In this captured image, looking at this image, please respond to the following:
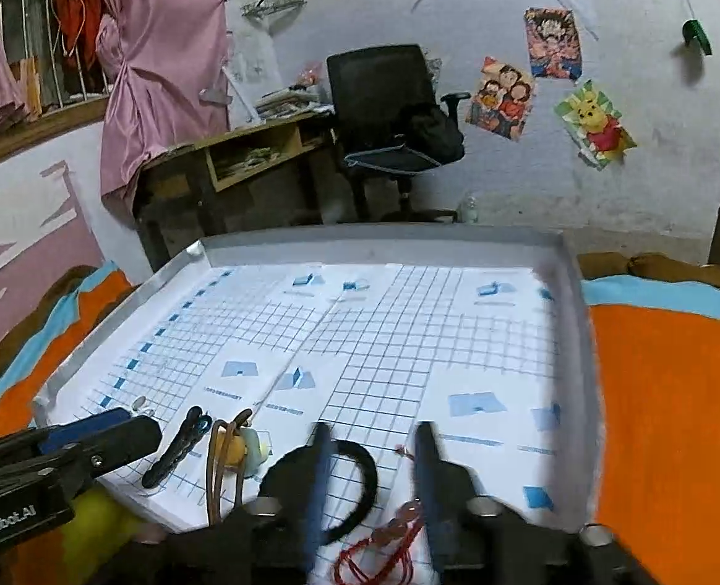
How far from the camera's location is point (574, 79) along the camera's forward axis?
4.544 ft

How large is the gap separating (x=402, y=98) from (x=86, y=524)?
1.768 metres

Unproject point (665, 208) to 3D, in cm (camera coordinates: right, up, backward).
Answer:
(156.9, 49.6, -146.6)

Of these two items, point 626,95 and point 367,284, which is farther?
point 626,95

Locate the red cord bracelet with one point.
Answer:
(381, 557)

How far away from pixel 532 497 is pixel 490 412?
0.049 metres

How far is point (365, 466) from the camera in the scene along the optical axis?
15.3 cm

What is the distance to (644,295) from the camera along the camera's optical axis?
0.231 m

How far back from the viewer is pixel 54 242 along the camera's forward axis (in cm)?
82.3

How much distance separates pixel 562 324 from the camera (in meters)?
0.204

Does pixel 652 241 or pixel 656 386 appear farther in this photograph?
pixel 652 241

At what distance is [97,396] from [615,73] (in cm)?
208.5

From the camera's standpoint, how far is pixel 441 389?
18.6 cm

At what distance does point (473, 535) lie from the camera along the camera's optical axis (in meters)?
0.069

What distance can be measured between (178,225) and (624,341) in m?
1.221

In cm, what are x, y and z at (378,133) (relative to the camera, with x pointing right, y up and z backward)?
(7.3, 66.8, -149.8)

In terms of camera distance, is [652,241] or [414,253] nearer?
[414,253]

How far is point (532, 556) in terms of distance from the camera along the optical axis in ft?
0.184
